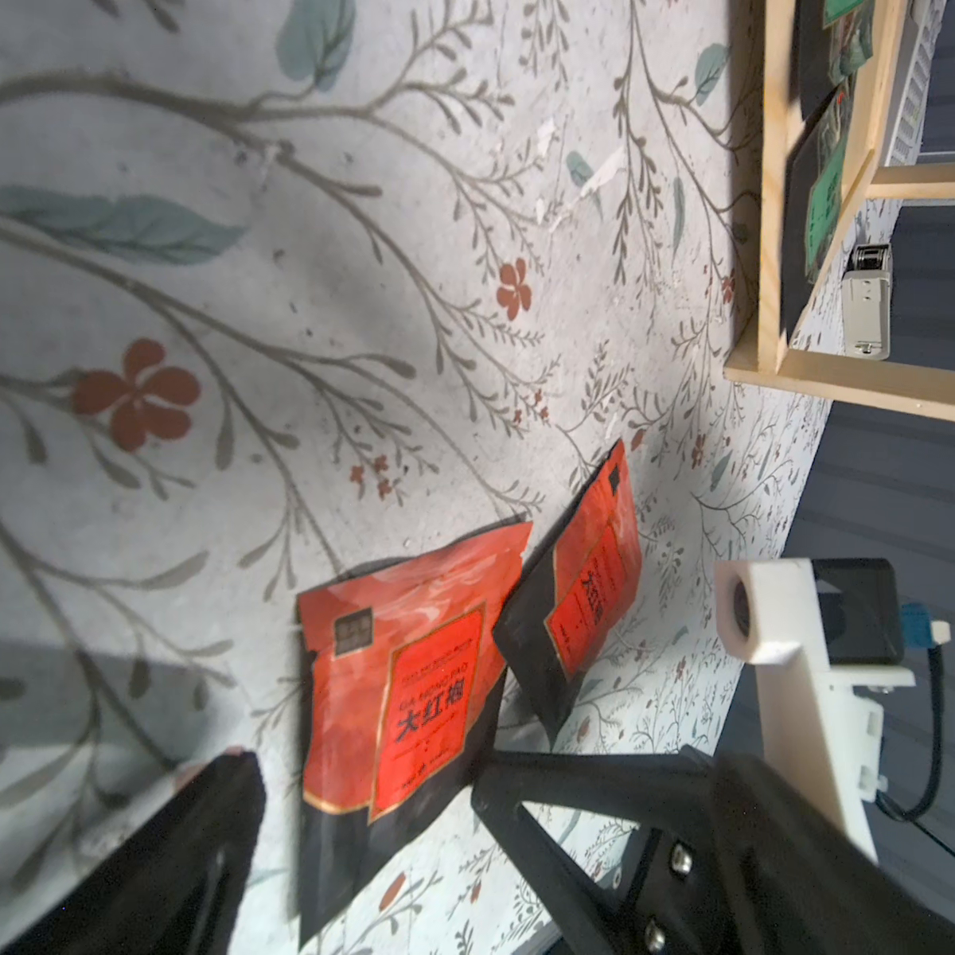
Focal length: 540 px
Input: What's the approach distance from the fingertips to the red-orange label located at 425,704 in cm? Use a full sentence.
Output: Projected onto the approach axis, the distance from the fingertips to the red-orange label located at 425,704 comes to 4.2 centimeters.
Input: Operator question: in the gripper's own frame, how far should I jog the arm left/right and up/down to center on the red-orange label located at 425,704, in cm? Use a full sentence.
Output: Aligning the claw with the red-orange label located at 425,704 in the tool frame takes 1.5 centimeters to the left and 3.0 centimeters down.
